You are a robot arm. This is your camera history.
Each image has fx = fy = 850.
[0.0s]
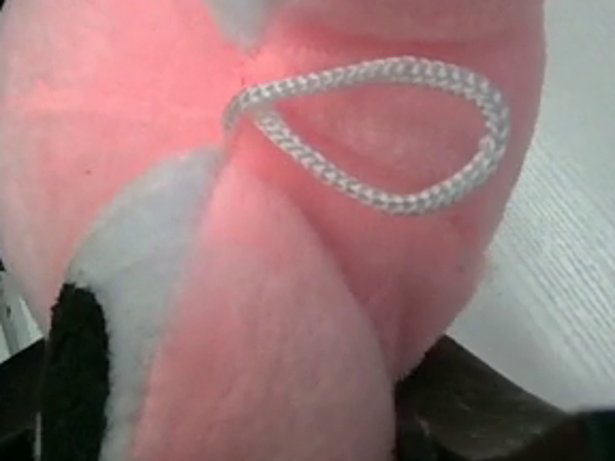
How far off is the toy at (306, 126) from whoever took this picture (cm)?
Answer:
7.9 centimetres, roughly.
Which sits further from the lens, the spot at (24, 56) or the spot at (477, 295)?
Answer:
The spot at (477, 295) is the farther one.
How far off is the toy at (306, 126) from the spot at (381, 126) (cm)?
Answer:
I'd say 0.7 centimetres.
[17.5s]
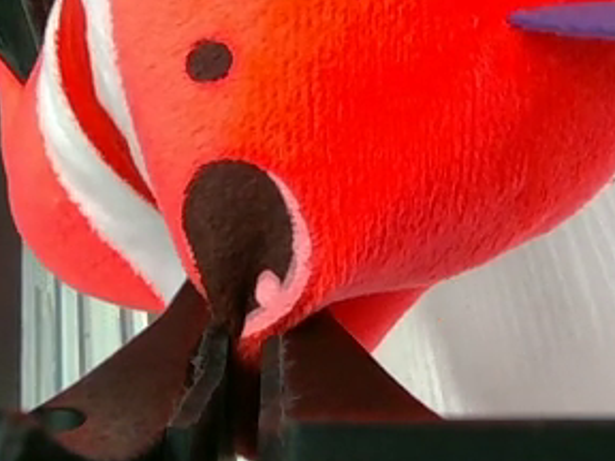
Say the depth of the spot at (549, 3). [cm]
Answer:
Roughly 10.8 centimetres from the viewpoint.
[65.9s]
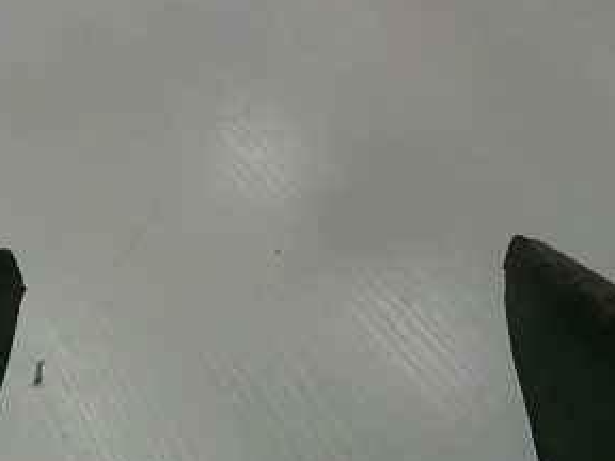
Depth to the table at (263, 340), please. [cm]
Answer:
Roughly 37.6 centimetres.
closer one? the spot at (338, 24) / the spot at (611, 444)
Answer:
The spot at (611, 444).
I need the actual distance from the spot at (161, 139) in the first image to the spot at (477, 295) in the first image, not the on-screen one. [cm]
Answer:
Estimated: 27.6 centimetres.
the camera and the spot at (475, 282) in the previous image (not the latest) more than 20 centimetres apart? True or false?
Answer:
true
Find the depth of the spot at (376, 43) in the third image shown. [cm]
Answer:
41.5 centimetres, roughly.
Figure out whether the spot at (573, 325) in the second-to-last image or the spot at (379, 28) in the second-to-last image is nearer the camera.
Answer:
The spot at (379, 28) in the second-to-last image is the nearer one.
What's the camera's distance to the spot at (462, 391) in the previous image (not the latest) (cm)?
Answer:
I'd estimate 33.4 centimetres.
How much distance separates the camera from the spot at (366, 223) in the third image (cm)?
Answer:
That's 38.3 centimetres.
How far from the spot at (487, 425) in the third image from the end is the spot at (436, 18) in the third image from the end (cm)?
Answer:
3.6 centimetres
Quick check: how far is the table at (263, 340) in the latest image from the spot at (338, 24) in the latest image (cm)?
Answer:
roughly 16.4 centimetres
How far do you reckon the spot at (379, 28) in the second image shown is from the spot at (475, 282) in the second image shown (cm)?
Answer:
25.0 centimetres or so.
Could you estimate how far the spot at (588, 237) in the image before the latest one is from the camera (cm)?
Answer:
It's about 32.6 centimetres away.
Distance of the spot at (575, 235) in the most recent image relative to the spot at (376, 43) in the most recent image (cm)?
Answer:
13.5 centimetres or so.
